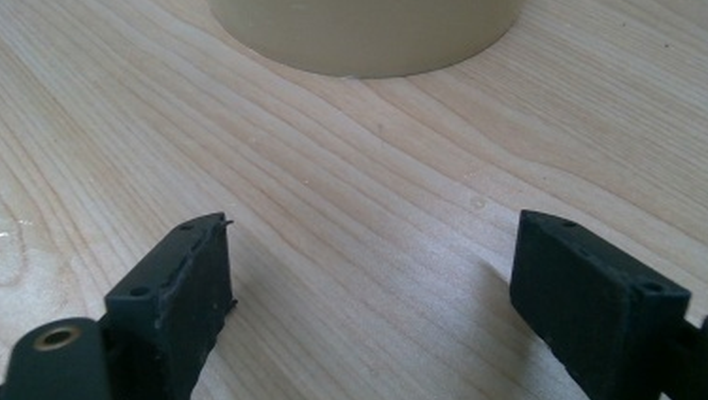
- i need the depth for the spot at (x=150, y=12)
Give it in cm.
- 16.0 centimeters
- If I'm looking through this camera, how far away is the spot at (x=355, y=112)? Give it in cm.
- 13.6 centimeters
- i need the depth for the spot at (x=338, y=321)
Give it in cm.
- 10.1 centimeters
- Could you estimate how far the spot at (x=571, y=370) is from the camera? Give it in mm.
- 72 millimeters
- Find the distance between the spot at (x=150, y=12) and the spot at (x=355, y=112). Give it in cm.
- 9.7 centimeters
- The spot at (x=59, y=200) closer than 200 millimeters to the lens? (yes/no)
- yes
